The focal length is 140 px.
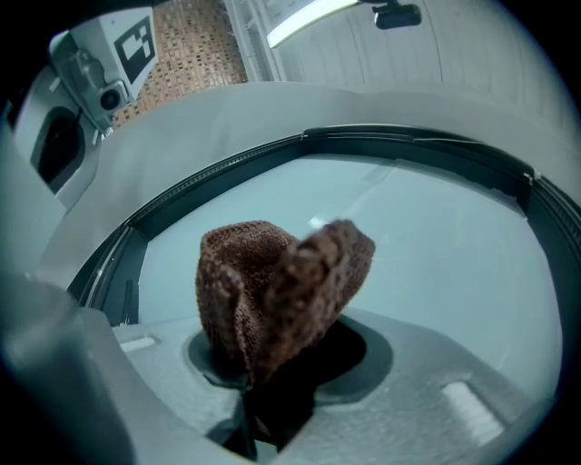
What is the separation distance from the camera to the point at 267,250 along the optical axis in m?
0.062

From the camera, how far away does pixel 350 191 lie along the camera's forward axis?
254 millimetres

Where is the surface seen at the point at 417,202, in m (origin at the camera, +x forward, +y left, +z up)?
(0.185, -0.214, 0.051)

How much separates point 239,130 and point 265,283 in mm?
616

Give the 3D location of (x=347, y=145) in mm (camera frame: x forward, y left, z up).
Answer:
(456, -210, 332)

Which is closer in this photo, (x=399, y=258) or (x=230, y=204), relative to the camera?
(x=399, y=258)

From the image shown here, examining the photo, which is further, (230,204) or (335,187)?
(230,204)

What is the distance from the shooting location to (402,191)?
220mm

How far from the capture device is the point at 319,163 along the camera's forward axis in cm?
44.6

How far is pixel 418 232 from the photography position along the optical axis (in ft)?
0.468

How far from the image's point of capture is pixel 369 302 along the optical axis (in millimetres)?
102

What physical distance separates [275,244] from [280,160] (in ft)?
1.836

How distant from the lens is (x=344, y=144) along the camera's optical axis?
0.462 meters

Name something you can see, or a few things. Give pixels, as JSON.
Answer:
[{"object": "small-tile wall", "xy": [192, 37]}]

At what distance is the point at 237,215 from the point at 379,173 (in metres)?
0.351

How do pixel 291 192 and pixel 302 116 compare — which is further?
pixel 302 116

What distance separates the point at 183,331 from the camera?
0.104 meters

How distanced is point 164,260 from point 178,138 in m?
0.410
